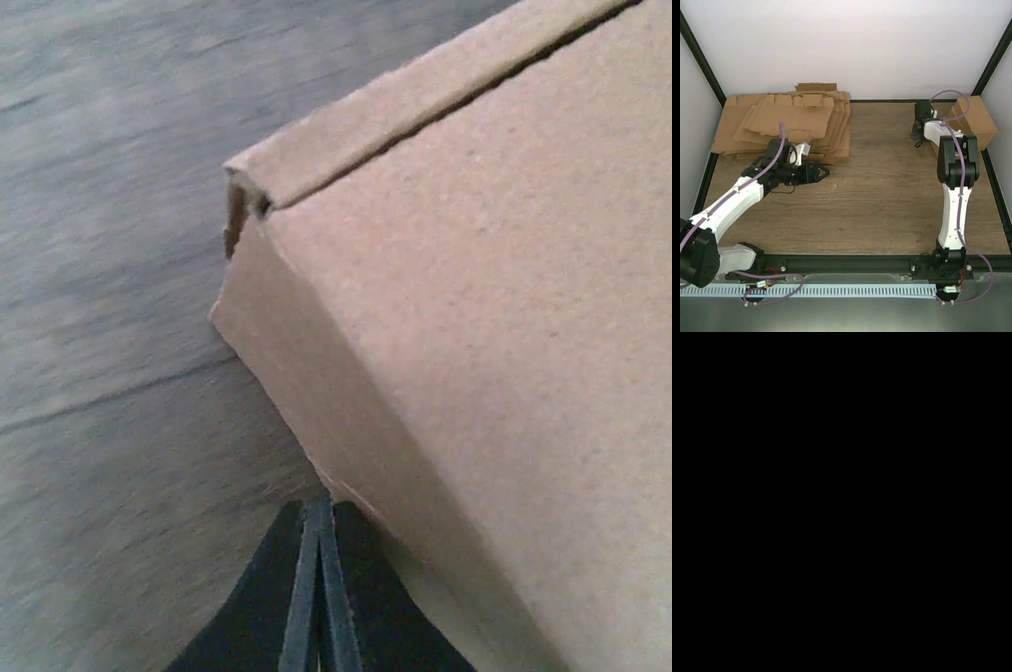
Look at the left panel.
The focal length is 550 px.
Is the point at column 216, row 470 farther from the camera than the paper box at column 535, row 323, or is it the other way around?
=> The point at column 216, row 470.
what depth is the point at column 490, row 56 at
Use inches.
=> 2.4 in.
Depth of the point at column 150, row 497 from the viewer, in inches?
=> 3.7 in.
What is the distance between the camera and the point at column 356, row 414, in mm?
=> 64 mm.
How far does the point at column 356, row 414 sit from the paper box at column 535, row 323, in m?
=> 0.022 m.
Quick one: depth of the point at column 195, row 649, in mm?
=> 51 mm.
